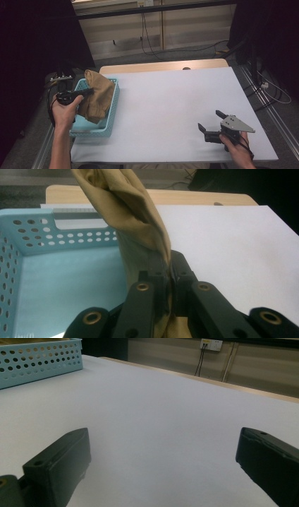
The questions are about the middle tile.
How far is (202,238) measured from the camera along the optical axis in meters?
0.400

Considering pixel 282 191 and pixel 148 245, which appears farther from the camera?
pixel 282 191

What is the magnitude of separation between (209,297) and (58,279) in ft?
0.812

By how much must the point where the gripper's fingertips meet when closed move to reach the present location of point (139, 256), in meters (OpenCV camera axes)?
(-0.018, -0.005, 0.018)

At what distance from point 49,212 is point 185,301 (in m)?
0.222

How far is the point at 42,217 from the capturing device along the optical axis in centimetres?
21.2

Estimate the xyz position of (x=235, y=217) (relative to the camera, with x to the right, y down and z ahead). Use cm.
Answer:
(28.4, -11.9, 50.5)

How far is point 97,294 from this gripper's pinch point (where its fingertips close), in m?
0.174

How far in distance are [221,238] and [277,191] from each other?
907 mm

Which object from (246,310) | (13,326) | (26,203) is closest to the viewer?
(13,326)

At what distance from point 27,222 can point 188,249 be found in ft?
1.004

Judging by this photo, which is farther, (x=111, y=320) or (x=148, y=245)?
(x=148, y=245)

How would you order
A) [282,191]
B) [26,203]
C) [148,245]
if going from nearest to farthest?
[148,245], [282,191], [26,203]

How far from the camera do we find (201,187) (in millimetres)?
1544

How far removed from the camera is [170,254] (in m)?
0.107

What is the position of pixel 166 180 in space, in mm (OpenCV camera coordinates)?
(191, -854, 1782)

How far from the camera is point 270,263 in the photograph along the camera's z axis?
1.393 ft

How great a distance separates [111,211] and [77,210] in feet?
0.509

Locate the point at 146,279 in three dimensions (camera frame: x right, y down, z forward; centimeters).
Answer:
(-0.2, 1.4, 8.1)

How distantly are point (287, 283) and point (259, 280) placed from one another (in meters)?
0.094

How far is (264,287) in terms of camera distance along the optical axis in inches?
14.52

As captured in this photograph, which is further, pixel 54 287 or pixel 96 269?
pixel 96 269

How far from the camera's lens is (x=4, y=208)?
3.231ft

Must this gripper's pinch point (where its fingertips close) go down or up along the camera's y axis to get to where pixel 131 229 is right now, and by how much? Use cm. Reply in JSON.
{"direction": "up", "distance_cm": 2.4}

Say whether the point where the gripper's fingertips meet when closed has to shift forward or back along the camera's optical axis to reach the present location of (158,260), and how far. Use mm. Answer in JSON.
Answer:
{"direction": "back", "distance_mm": 19}

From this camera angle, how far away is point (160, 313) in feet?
0.267

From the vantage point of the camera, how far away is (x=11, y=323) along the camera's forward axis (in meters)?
0.192
